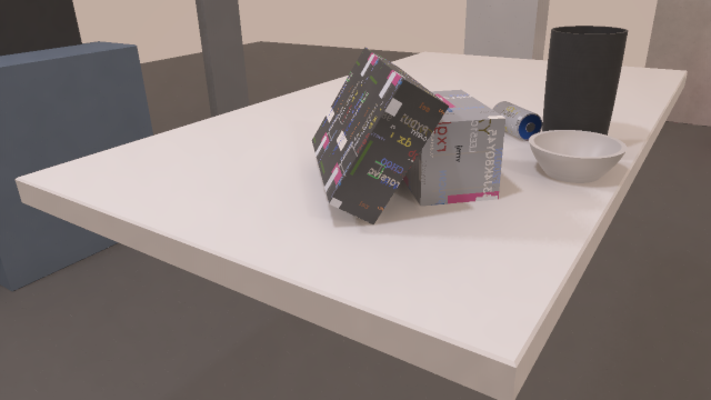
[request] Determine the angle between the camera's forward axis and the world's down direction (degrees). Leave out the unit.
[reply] 66
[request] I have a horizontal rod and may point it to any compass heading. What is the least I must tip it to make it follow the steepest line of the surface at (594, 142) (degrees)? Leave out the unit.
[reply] 65
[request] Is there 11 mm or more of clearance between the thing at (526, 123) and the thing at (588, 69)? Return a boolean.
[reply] false
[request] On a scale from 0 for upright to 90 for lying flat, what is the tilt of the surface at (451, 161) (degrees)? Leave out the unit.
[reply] 0
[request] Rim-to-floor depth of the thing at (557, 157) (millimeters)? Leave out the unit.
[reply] 24
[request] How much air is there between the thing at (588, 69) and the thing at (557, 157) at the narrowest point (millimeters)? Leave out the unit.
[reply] 4
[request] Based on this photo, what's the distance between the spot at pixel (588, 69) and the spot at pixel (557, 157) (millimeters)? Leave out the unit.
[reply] 108
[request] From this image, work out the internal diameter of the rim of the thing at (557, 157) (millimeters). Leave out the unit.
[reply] 78
